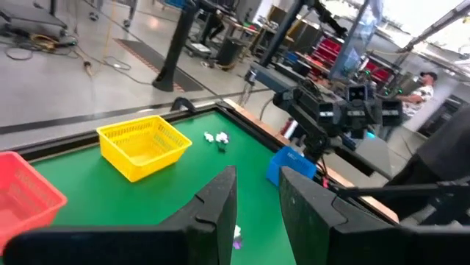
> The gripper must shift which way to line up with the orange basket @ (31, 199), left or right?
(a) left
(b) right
a
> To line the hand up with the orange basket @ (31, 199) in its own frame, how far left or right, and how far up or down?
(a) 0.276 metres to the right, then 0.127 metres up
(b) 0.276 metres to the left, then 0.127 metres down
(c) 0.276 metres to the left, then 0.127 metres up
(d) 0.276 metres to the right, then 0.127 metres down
b
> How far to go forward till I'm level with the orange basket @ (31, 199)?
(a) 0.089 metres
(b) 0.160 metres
b
